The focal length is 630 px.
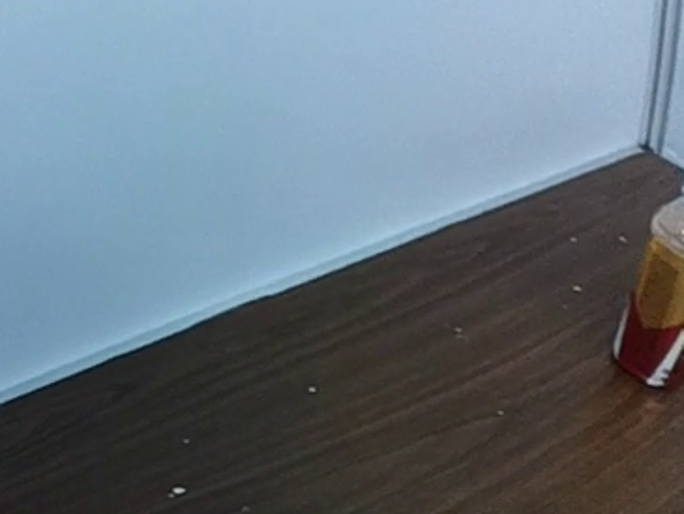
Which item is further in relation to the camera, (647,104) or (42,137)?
(647,104)

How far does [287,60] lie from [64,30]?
0.196 metres

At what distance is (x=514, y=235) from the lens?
67.2cm

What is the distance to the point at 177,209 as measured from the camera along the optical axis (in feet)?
1.824

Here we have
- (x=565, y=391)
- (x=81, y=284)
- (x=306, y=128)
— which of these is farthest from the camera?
(x=306, y=128)

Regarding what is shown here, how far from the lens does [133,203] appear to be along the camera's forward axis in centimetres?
53.1

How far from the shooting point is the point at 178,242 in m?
0.572

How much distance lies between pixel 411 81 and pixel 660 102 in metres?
0.443

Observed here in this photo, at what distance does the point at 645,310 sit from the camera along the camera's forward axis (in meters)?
0.455

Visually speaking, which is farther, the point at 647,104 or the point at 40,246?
the point at 647,104

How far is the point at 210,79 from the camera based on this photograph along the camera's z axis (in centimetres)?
51.7

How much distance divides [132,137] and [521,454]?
0.401m

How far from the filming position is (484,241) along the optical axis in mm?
668

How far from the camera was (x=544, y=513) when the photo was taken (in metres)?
0.399

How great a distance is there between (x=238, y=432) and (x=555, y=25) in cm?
56.6

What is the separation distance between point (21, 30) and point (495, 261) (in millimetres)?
488

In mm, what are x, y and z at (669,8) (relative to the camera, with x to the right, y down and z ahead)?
(450, -342, 744)

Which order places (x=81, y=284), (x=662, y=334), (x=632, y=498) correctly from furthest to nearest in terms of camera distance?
(x=81, y=284) → (x=662, y=334) → (x=632, y=498)

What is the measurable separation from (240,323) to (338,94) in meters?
0.236

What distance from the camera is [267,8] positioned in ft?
1.680

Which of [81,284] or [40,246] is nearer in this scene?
[40,246]

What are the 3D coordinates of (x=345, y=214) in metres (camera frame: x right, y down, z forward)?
(0.004, -0.044, 0.655)

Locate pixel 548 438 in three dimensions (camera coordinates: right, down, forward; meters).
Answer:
(0.160, 0.134, 0.451)
